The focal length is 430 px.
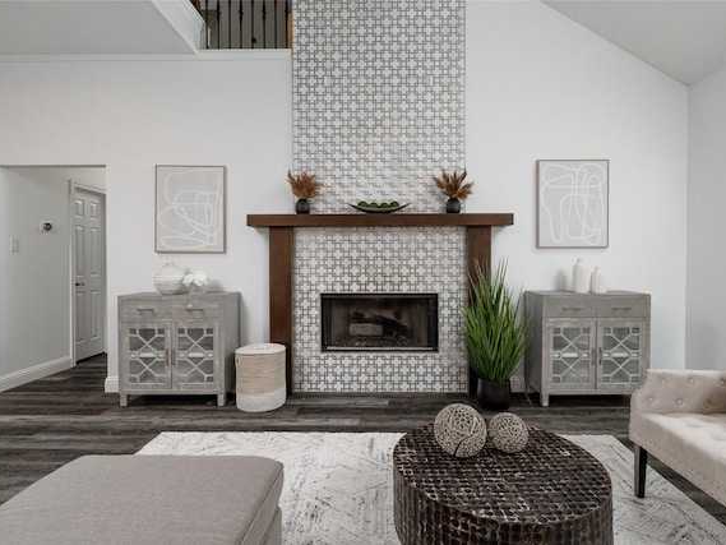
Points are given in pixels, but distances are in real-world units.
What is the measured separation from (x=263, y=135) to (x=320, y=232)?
1011 millimetres

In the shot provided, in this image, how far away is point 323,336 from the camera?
3.75 meters

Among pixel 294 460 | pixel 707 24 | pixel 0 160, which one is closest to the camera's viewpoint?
pixel 294 460

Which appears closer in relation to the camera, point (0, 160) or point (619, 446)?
point (619, 446)

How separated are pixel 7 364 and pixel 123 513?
391 cm

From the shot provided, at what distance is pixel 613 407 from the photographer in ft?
10.6

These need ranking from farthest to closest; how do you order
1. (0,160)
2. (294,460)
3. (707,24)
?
1. (0,160)
2. (707,24)
3. (294,460)

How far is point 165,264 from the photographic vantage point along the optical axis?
12.2 feet

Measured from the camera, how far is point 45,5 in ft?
10.1

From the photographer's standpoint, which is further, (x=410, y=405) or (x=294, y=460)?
(x=410, y=405)

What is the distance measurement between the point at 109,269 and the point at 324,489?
2927 mm

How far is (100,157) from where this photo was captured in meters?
3.85

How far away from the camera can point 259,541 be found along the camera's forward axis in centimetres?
120

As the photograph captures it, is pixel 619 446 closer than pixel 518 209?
Yes

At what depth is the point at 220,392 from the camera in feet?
11.2

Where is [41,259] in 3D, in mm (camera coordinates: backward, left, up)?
(-4320, 3178, 126)

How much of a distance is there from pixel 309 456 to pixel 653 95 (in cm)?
404

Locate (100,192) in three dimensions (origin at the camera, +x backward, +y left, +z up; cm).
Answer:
(-525, 317, 97)

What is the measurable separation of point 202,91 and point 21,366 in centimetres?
308

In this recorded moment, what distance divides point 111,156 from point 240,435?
2750 mm

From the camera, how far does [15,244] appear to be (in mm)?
4050

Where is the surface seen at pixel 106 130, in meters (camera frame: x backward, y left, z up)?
(-3.85, 2.27, 1.25)

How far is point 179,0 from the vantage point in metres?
3.43
